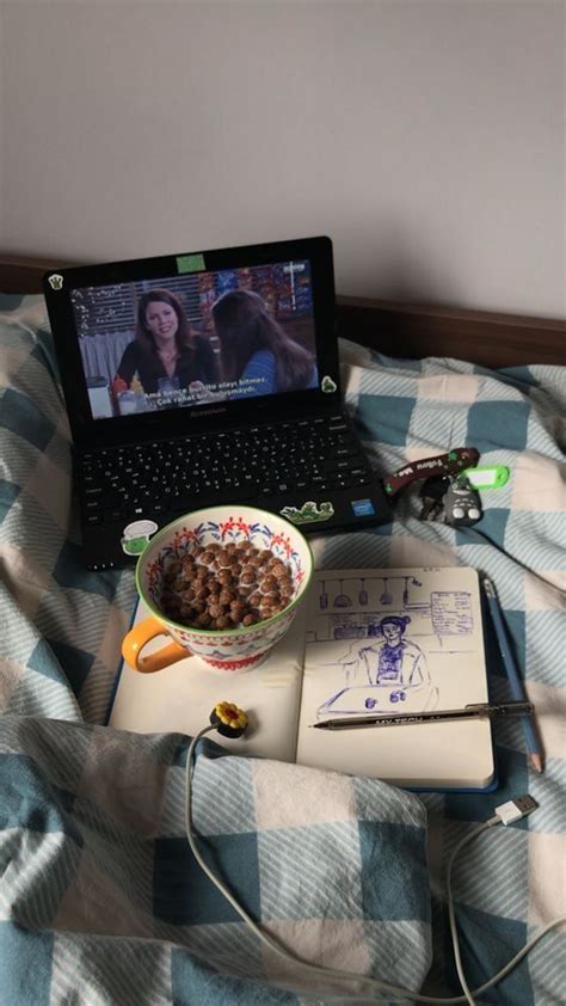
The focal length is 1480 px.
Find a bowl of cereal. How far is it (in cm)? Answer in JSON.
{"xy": [220, 587], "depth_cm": 102.4}
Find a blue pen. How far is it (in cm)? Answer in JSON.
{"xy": [512, 674], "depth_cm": 103.5}
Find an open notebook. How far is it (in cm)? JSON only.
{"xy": [349, 678], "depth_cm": 104.0}
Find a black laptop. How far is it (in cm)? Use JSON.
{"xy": [205, 393], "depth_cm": 122.1}
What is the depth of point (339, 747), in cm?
99.8
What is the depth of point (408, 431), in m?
1.242
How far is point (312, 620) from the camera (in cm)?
107.8
